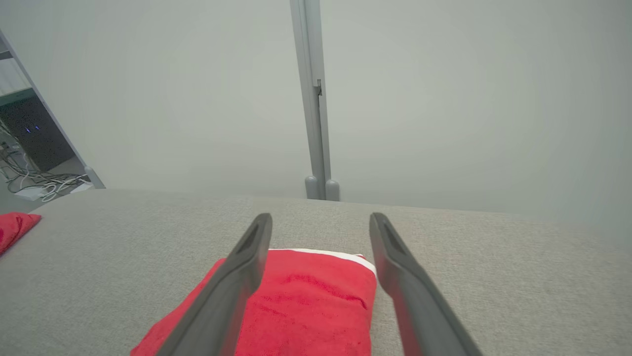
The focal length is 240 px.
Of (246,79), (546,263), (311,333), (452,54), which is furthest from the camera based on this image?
(246,79)

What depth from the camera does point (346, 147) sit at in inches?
24.60

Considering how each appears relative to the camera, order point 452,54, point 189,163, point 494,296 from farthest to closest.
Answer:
point 189,163 → point 452,54 → point 494,296

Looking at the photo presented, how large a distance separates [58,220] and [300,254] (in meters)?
0.50

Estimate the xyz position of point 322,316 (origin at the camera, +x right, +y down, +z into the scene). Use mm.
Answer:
(5, 91, 187)

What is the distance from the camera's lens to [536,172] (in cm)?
52.5

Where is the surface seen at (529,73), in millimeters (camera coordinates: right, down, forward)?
(391, -229, 432)

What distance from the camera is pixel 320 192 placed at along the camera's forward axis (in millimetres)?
746

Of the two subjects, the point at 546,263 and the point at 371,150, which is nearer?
the point at 546,263

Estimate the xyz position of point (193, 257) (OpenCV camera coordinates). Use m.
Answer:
(-0.158, 0.076, 0.315)

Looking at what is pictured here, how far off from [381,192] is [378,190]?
0.01 m

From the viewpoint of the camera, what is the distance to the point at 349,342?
0.18 m

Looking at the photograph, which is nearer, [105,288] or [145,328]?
[145,328]

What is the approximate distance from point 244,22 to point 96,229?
50.5 centimetres

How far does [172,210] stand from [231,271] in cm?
41.4

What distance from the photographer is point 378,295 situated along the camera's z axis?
0.25 metres

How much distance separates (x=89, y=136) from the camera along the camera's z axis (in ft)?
2.86

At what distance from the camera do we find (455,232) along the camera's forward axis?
0.32 m

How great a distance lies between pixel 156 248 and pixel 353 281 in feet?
0.92

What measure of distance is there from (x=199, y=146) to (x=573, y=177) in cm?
96.8

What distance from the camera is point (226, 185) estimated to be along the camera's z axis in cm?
83.9

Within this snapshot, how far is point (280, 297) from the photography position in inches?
7.85
